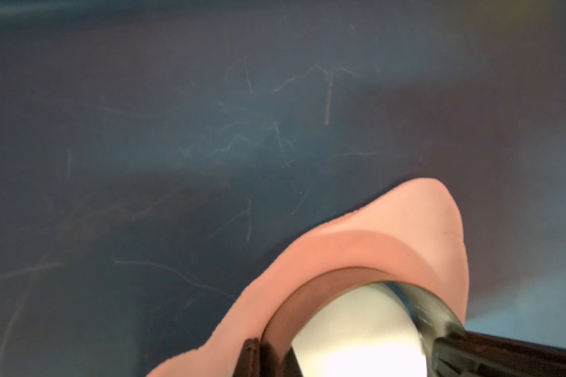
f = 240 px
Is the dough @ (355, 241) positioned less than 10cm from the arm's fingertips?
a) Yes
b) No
a

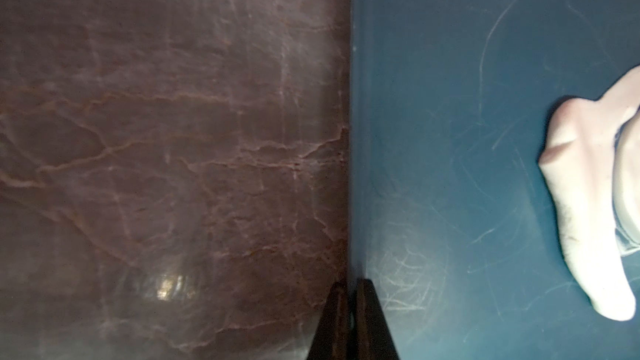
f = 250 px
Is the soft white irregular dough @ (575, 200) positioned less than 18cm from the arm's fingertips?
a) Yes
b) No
a

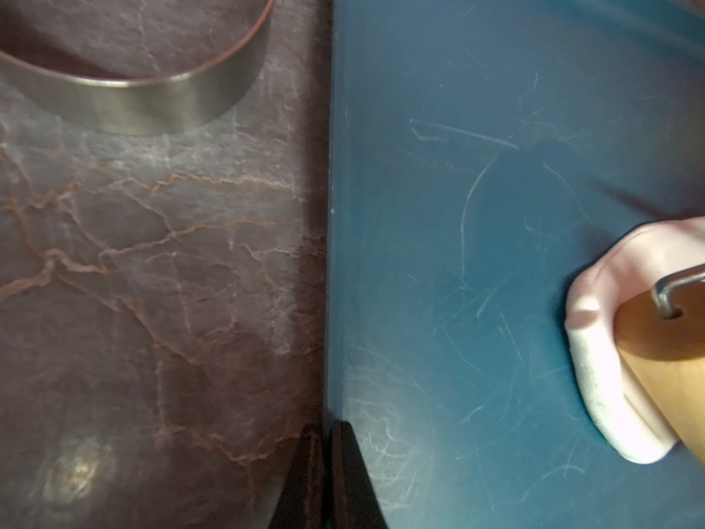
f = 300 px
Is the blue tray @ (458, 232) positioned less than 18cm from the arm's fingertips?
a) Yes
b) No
a

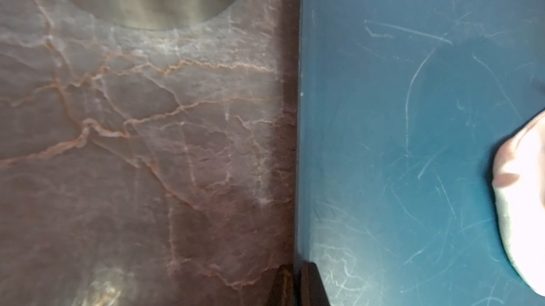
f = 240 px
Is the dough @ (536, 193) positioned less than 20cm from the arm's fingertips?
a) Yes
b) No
a

